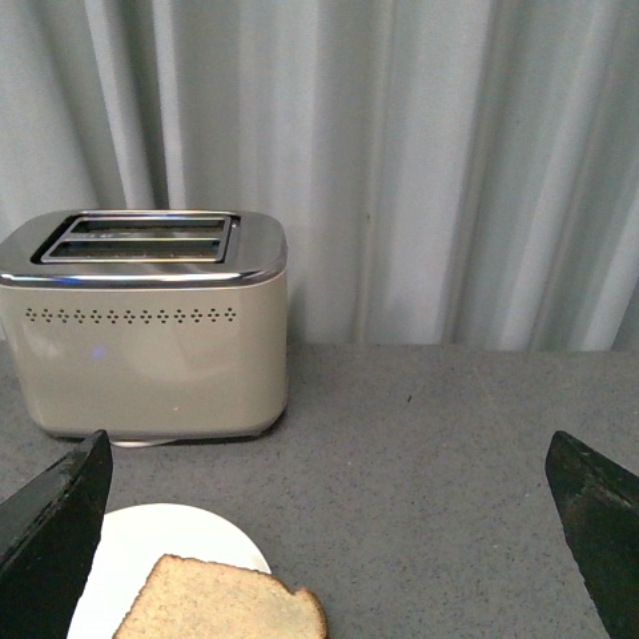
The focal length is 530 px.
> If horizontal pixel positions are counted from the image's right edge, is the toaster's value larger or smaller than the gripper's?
Larger.
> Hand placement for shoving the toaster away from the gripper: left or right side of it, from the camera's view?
Right.
